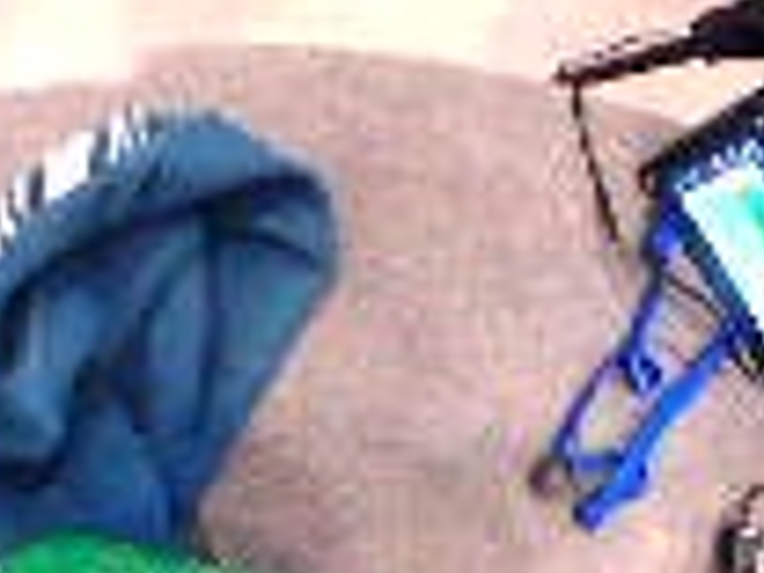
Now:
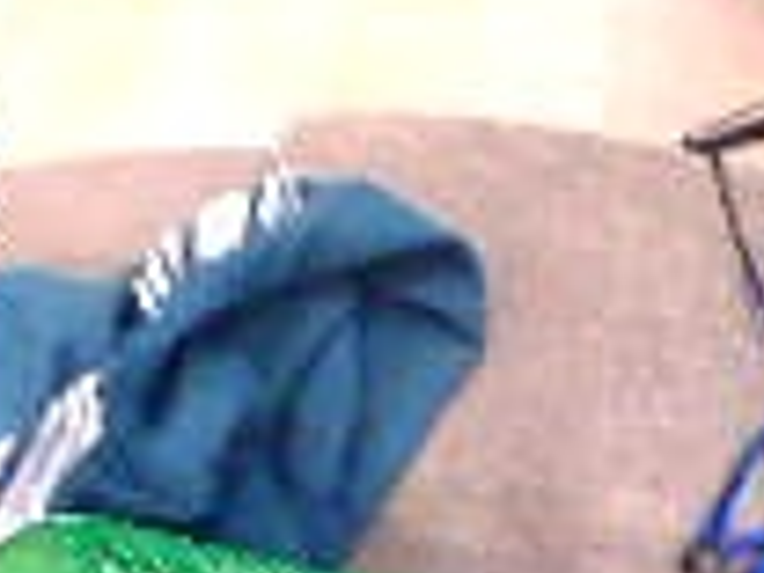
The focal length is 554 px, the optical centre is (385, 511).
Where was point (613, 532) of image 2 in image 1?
[460, 450]
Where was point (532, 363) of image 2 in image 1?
[380, 290]
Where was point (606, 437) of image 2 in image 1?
[452, 359]
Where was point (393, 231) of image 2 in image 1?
[239, 164]
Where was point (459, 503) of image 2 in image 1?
[306, 425]
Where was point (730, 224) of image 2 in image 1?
[586, 155]
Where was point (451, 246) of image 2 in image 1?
[299, 177]
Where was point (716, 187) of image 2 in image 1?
[574, 119]
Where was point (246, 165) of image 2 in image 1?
[109, 101]
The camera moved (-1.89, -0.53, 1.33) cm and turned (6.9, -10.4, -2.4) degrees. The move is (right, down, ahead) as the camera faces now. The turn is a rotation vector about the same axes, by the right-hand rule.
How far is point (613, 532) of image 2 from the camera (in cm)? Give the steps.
Same point in image 1: (460, 450)
Lens distortion: too large to triangulate
Depth ≈ 24.3 cm
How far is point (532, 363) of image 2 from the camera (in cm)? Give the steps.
Same point in image 1: (380, 290)
Lens distortion: too large to triangulate
Depth ≈ 24.3 cm
